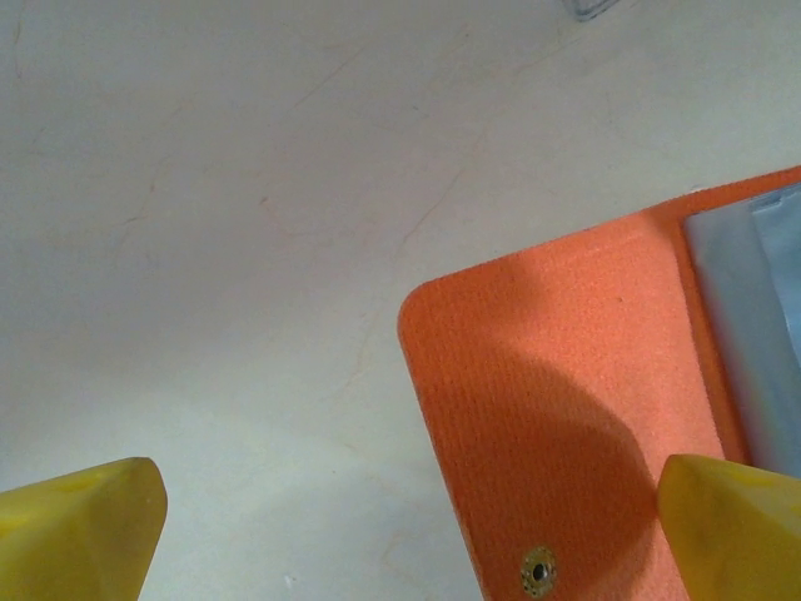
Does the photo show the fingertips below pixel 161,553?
No
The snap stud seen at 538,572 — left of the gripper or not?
No
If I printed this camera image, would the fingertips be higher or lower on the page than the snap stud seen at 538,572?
Higher
